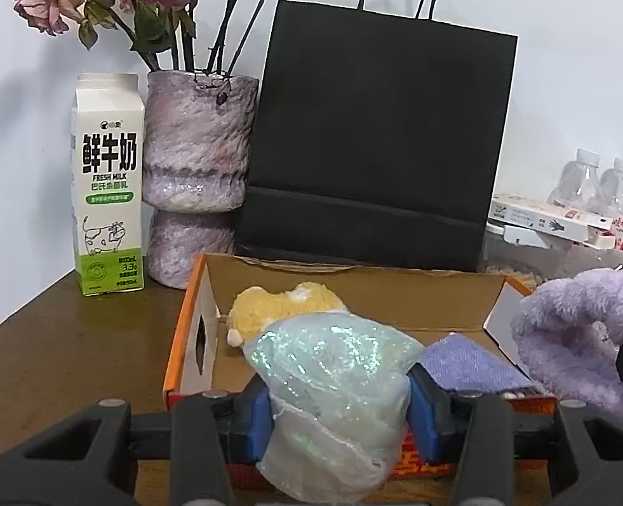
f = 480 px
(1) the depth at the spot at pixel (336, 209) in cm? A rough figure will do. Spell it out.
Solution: Forty-eight centimetres.
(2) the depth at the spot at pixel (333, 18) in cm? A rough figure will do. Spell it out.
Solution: Forty-three centimetres.
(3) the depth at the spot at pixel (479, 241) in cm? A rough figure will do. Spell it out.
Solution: Forty-seven centimetres.
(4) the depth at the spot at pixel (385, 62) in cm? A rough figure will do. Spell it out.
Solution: Forty-four centimetres.
